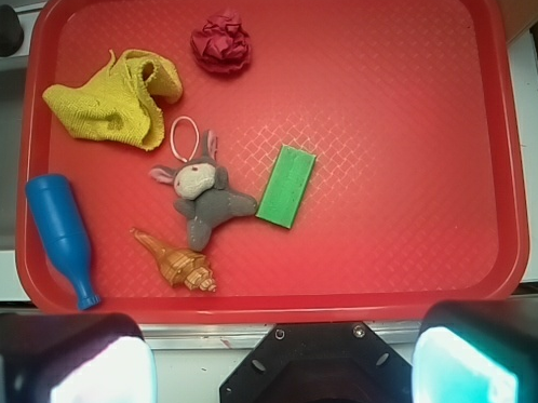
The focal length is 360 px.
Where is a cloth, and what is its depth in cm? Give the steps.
Position in the image: (116, 98)
Edges: (103, 140), (118, 58)
Apparent size = √((118 - 103)² + (140 - 58)²) = 83 px
True size ≈ 7.0 cm
Depth = focal length · true size / apparent size = 360 · 7.0 / 83 = 30.4 cm
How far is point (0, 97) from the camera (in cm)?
31.7
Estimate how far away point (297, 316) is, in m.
0.27
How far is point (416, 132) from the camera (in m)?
0.29
